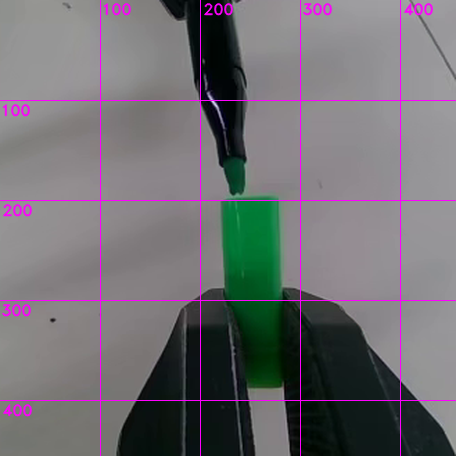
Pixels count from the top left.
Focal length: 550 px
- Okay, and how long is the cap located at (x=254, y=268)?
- Probably 34 mm.
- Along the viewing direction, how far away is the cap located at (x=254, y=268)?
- The cap located at (x=254, y=268) sits about 95 mm away.
